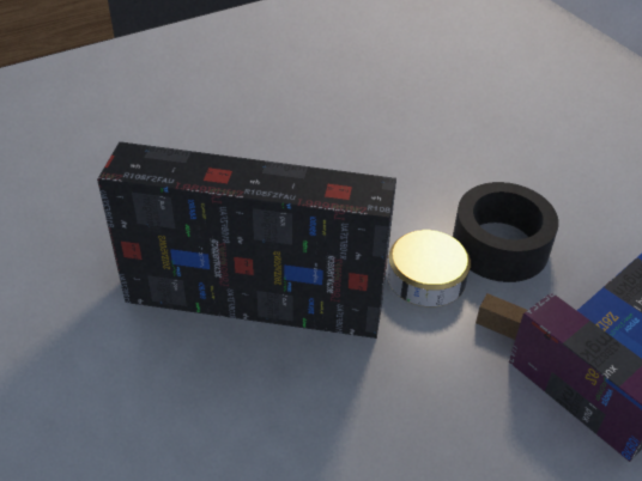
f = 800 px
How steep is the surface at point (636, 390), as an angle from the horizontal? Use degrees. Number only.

1

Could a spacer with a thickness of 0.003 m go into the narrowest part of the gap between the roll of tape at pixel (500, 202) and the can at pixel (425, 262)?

yes

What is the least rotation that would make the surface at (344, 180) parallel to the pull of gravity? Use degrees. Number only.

90

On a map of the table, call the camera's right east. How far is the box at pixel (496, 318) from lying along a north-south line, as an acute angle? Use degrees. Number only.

61

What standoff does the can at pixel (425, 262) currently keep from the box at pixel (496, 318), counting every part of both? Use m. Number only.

0.027

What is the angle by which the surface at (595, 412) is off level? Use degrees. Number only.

90

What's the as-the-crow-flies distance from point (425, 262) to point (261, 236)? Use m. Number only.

0.191

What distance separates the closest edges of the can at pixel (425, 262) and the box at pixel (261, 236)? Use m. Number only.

0.013

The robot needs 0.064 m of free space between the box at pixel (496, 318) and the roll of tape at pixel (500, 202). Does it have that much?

no

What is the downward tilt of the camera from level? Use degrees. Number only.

45

